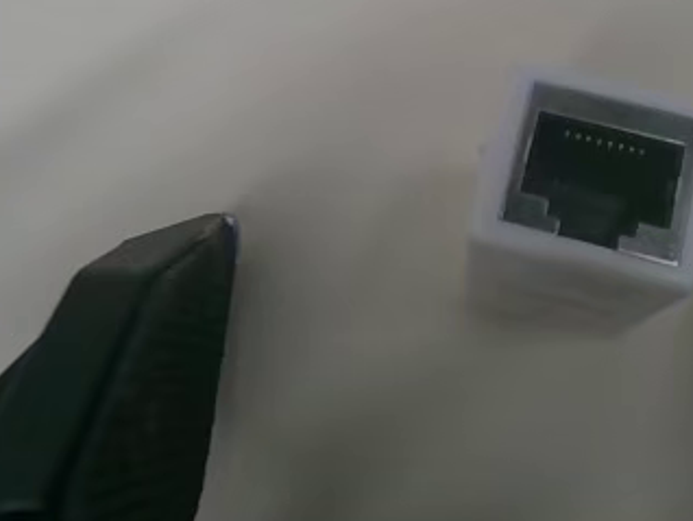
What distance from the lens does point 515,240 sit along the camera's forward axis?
0.258 feet

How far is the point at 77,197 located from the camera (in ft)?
0.347

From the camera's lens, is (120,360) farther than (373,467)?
No

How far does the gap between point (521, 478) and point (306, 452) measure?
0.024 m

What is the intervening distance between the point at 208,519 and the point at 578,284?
46 mm

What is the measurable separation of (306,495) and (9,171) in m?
0.052

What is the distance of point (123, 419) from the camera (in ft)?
0.227

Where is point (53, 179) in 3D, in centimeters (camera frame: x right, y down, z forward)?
(-3.5, -1.0, 10.6)

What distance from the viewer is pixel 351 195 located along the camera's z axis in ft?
0.336

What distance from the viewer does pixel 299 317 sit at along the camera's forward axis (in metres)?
0.101

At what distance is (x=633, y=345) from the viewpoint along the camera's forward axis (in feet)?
0.317

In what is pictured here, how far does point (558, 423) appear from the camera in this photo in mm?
96

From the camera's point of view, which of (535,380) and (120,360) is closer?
(120,360)

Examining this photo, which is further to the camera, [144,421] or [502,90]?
[502,90]

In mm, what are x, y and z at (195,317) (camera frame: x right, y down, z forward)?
(-14, 5, 85)

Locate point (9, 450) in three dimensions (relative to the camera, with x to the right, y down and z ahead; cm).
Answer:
(-2.4, 1.3, 6.5)

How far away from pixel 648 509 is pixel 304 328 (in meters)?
0.042

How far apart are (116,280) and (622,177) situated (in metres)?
0.048

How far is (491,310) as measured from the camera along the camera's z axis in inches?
3.88

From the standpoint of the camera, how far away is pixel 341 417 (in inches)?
3.86

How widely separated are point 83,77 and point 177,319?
0.042 metres
